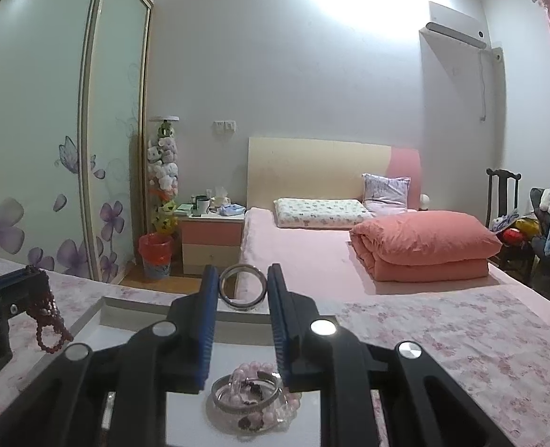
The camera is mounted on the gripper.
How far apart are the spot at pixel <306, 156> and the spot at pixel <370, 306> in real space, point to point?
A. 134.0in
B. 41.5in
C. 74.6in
C.
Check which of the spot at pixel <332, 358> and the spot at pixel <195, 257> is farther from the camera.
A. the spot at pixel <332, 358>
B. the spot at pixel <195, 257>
B.
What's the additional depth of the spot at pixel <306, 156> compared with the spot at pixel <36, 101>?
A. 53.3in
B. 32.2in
A.
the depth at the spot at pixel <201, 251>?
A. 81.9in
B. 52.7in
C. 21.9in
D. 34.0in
A.
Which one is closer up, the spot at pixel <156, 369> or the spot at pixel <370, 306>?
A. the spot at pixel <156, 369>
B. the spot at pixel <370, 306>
A.
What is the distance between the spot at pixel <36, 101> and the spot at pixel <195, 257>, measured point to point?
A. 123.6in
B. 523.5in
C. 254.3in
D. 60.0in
D.
